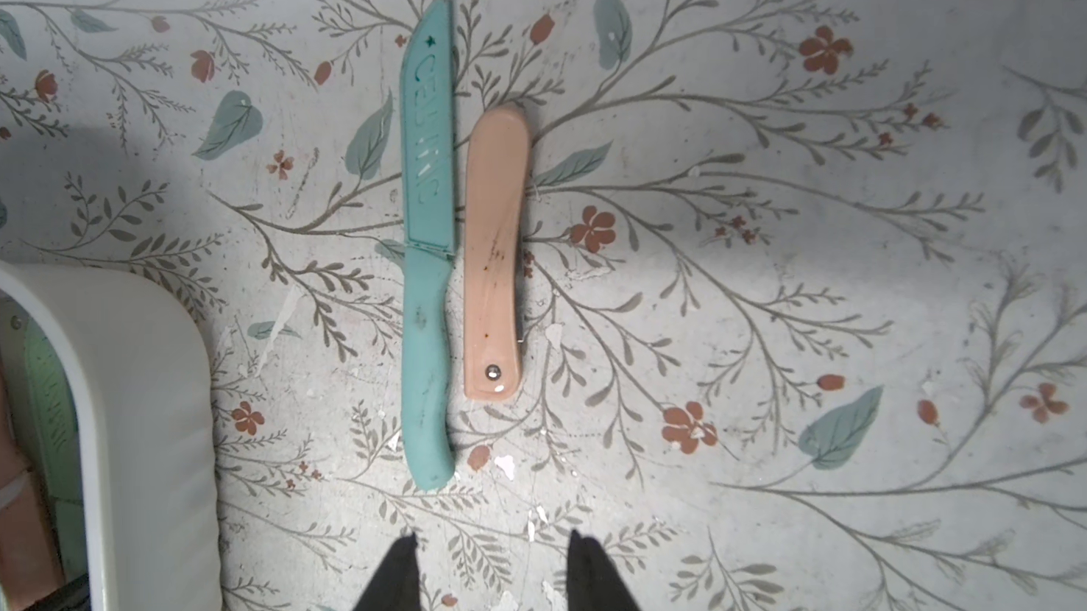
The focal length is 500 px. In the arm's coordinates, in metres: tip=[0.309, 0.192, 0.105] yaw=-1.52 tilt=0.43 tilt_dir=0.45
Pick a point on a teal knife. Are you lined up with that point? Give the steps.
Teal knife: pixel (427, 310)
Where the gripper would land: (550, 408)
Offset right in the image ≈ -0.046 m
Offset up in the image ≈ 0.035 m
Image right, in the arm's axes = (cos(yaw), sin(yaw)) = (cos(-1.52), sin(-1.52)) = (0.051, -0.999)
Image up, in the arm's axes = (-sin(yaw), cos(yaw)) = (0.999, 0.051)
Move = offset right × image right + offset up × image up = -0.046 × (0.051, -0.999) + 0.035 × (0.999, 0.051) = (0.033, 0.048) m
Target = tip + move = (0.309, 0.192) + (0.033, 0.048) = (0.342, 0.240) m
Distance to move = √(0.033² + 0.048²) = 0.058 m
Lined up (within 0.02 m)? 0.058 ≥ 0.02, so no
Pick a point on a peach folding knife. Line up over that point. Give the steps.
Peach folding knife: pixel (493, 263)
Where the gripper would land: (550, 408)
Offset right in the image ≈ -0.020 m
Offset up in the image ≈ 0.052 m
Image right, in the arm's axes = (cos(yaw), sin(yaw)) = (cos(-1.52), sin(-1.52)) = (0.051, -0.999)
Image up, in the arm's axes = (-sin(yaw), cos(yaw)) = (0.999, 0.051)
Move = offset right × image right + offset up × image up = -0.020 × (0.051, -0.999) + 0.052 × (0.999, 0.051) = (0.051, 0.023) m
Target = tip + move = (0.309, 0.192) + (0.051, 0.023) = (0.360, 0.215) m
Distance to move = √(0.051² + 0.023²) = 0.056 m
Already lined up (within 0.02 m)? 0.056 ≥ 0.02, so no
